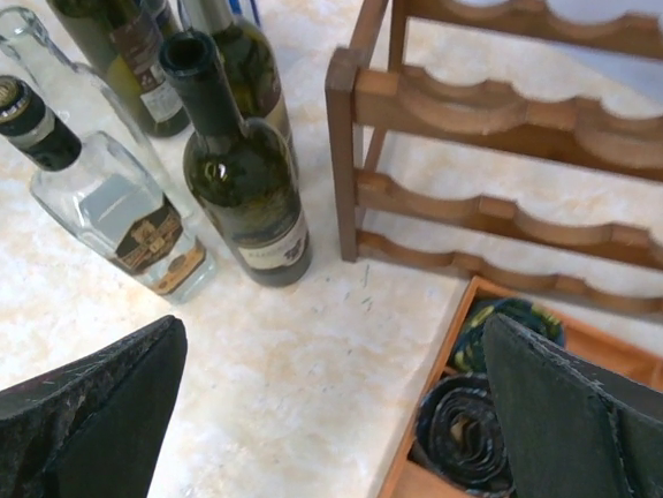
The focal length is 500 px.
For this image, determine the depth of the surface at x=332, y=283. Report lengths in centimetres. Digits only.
50.6
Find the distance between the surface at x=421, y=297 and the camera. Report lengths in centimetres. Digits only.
49.4
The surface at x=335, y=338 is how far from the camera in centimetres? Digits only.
48.5
